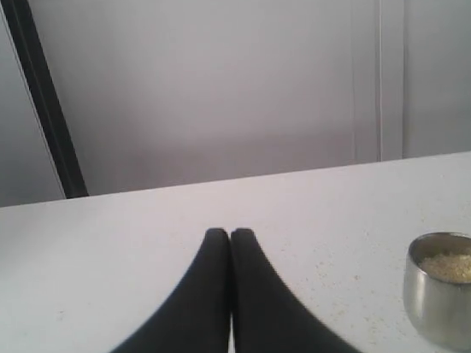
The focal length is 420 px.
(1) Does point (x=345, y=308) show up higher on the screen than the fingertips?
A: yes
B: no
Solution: B: no
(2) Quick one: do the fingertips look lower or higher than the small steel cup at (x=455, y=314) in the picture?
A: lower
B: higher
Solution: B: higher
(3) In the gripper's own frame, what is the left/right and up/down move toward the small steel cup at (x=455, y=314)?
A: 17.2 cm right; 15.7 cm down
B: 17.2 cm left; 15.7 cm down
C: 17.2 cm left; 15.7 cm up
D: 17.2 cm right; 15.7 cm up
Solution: A: 17.2 cm right; 15.7 cm down
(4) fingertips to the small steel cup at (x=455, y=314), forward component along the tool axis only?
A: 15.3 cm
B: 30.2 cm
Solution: A: 15.3 cm
